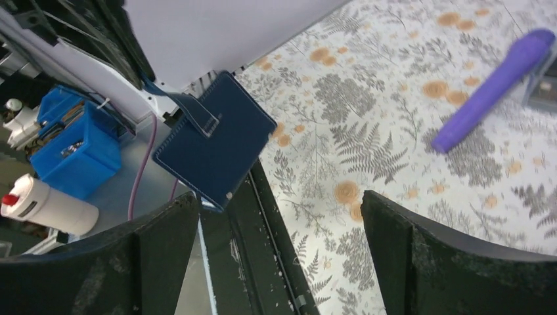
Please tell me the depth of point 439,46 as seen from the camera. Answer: From where the picture was taken, point 439,46 is about 53.0 centimeters away.
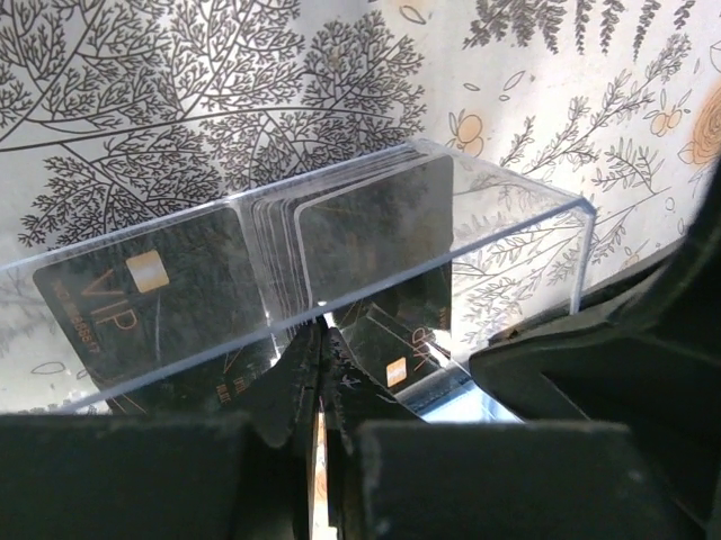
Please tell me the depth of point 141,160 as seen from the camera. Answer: From where the picture was taken, point 141,160 is about 12.2 centimeters away.
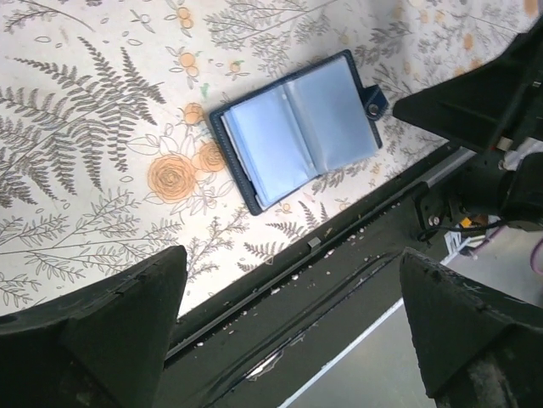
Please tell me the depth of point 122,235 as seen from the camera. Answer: From where the picture was taken, point 122,235 is about 30.0 centimeters away.
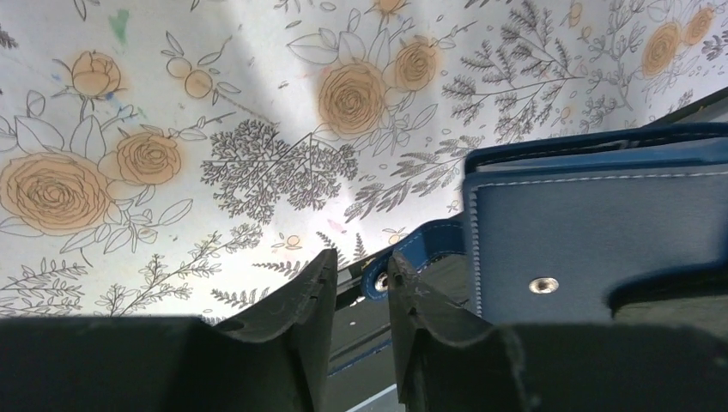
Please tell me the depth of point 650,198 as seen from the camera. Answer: From where the picture was taken, point 650,198 is about 9.7 centimeters away.
